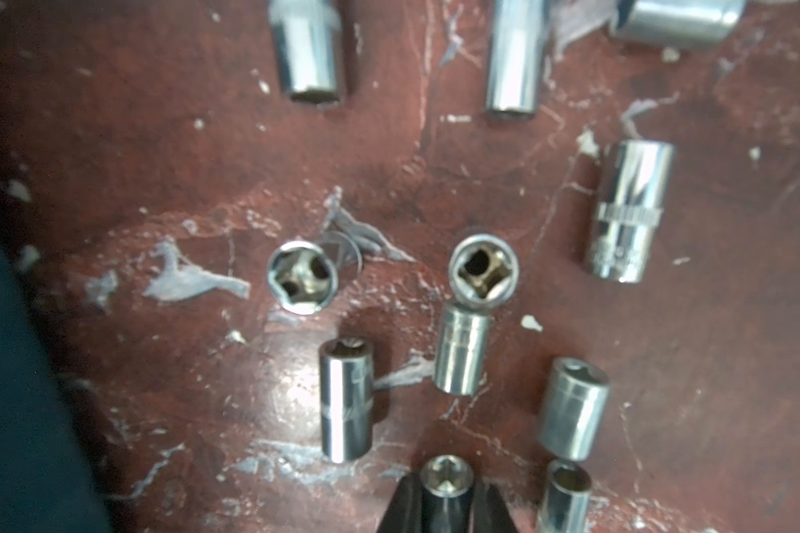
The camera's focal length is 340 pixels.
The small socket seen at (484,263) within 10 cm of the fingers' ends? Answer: yes
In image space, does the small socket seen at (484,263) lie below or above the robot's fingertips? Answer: above
